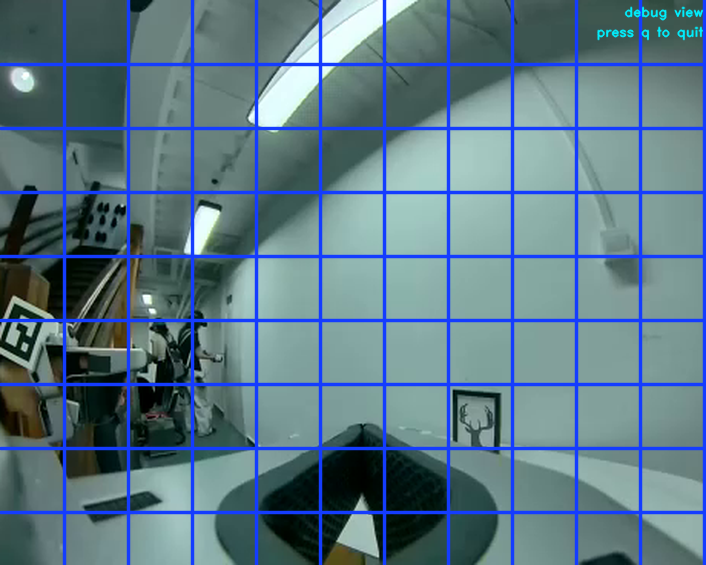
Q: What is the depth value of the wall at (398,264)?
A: 1.02 meters
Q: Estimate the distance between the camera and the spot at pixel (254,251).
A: 2.51 meters
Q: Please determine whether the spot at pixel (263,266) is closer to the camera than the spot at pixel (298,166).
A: no
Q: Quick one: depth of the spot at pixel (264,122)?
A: 1.08 meters
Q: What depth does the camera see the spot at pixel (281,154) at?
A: 1.74 meters
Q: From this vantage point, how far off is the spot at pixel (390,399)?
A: 0.92 meters
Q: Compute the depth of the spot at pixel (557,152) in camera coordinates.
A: 0.58 meters
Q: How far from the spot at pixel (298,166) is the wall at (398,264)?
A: 1.43 meters
